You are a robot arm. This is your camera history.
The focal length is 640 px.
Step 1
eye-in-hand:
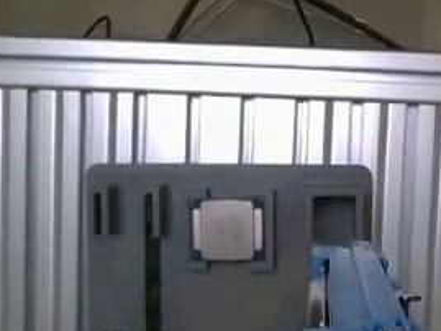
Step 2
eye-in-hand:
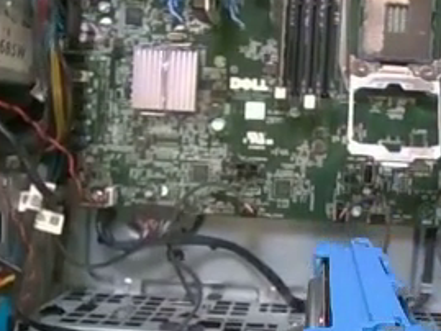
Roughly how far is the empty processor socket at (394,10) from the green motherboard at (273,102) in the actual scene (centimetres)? Approx. 10.6 cm
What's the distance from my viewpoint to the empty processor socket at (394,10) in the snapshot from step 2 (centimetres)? Approx. 43.6 cm
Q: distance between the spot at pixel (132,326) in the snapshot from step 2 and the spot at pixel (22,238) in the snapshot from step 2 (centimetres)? Approx. 8.9 cm
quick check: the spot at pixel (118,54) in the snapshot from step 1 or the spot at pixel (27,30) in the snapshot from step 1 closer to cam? The spot at pixel (118,54) in the snapshot from step 1
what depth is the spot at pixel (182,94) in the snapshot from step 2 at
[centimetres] Approx. 45.1 cm
